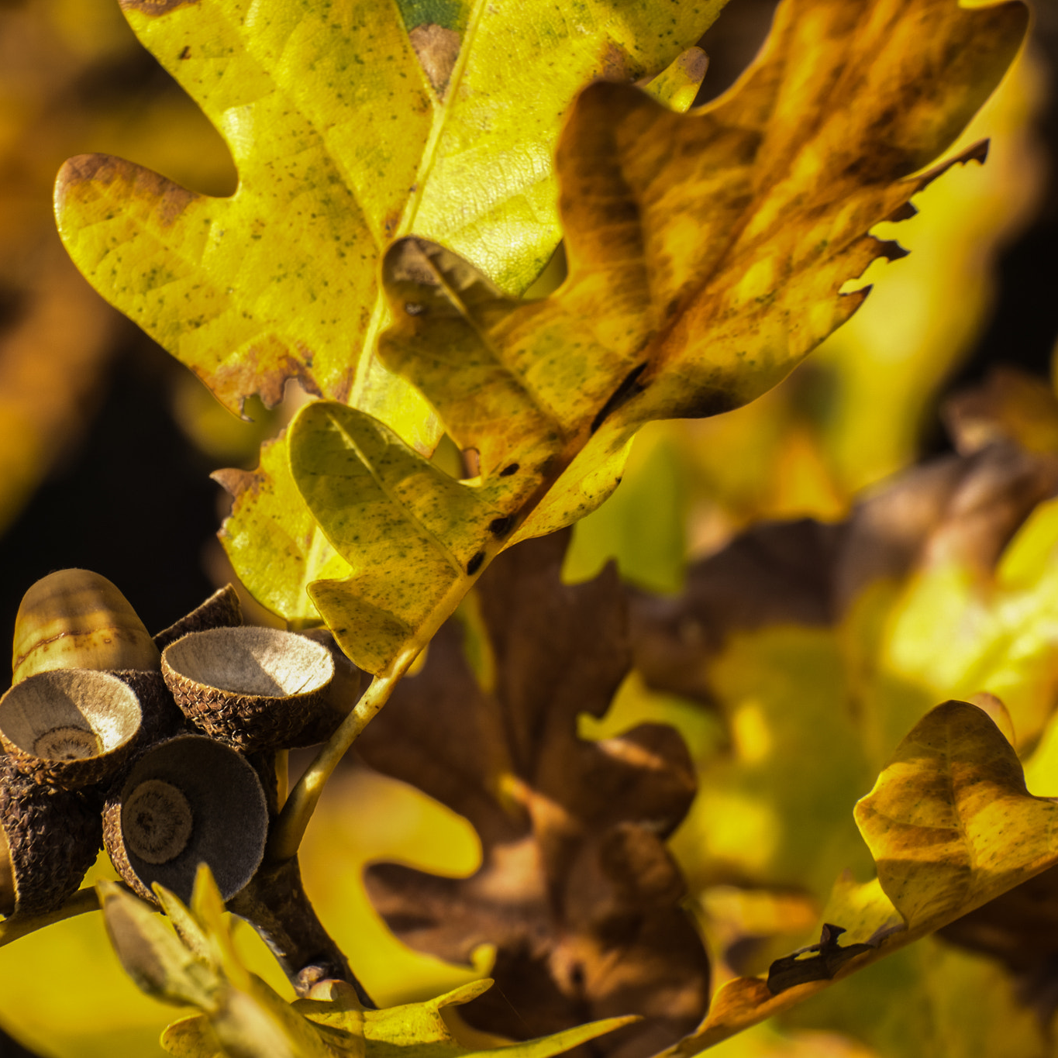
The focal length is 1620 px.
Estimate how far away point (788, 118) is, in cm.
12.2
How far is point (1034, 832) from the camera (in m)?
0.144
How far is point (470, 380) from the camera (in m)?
0.134
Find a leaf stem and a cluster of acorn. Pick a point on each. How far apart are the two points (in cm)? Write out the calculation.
Leaf stem: at (327, 765), depth: about 15.2 cm
Cluster of acorn: at (119, 756), depth: about 14.5 cm
Offset in the image plane: about 1.9 cm
Depth offset = 15.2 - 14.5 = 0.7 cm
Distance = sqrt(offset in the image plane^2 + depth offset^2) = sqrt(1.9^2 + 0.7^2) = 2.0 cm
